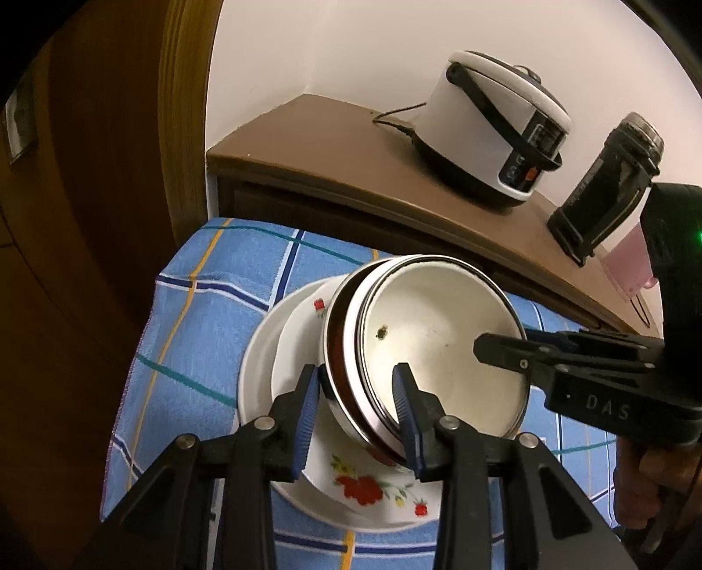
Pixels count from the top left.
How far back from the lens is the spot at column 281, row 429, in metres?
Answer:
Maybe 0.078m.
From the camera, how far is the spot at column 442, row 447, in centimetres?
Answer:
Looks like 6.9cm.
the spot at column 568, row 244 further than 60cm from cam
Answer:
No.
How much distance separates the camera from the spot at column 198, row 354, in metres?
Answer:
About 0.164m.
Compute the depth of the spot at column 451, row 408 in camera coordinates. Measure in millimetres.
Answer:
The spot at column 451, row 408 sits about 158mm away.
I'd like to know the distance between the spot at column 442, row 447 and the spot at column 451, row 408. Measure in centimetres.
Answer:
10.0cm or so.
